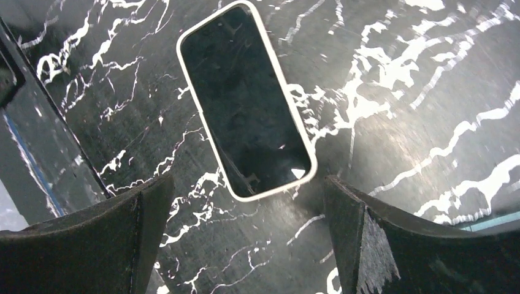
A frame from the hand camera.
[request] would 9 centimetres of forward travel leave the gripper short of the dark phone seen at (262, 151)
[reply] no
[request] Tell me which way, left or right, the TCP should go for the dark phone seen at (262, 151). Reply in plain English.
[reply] That's right.
